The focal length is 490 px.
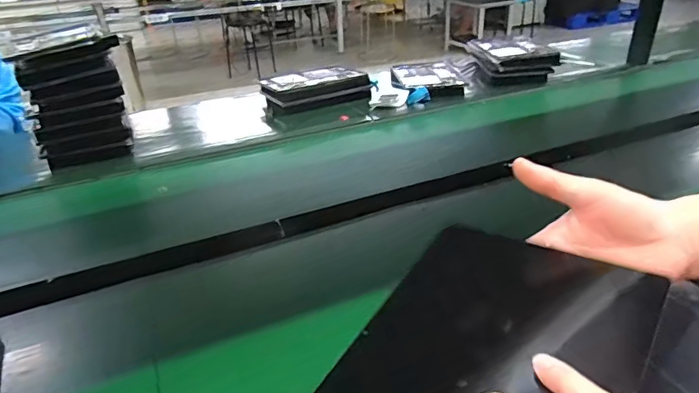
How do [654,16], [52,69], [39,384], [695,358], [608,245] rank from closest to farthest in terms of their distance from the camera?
[608,245]
[695,358]
[39,384]
[52,69]
[654,16]

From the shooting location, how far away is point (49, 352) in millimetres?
561

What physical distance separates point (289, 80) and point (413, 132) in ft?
1.130

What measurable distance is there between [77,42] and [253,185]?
425 mm

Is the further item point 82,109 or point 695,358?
point 82,109

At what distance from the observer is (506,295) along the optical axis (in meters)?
0.550

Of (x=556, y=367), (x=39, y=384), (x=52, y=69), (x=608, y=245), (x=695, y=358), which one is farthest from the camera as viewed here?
(x=52, y=69)

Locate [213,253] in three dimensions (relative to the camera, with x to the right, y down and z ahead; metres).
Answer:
(-0.196, 0.082, 0.709)

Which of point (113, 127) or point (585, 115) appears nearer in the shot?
point (113, 127)

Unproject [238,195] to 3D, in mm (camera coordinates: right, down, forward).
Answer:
(-207, -2, 917)

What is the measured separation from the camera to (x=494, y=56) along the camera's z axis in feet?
4.377

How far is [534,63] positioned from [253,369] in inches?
44.43

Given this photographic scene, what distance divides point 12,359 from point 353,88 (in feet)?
3.037

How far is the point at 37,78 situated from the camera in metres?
0.901

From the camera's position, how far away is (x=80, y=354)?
0.564 metres

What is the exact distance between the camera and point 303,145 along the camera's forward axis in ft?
3.501

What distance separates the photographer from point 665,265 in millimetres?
347

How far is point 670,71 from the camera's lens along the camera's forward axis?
142.5 cm

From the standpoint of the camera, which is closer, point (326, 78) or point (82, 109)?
point (82, 109)

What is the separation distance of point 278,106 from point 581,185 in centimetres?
93.7

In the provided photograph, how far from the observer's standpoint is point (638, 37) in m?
1.409

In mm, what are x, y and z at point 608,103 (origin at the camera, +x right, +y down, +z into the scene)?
(725, -261, 1375)

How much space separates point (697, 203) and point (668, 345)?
0.486 ft
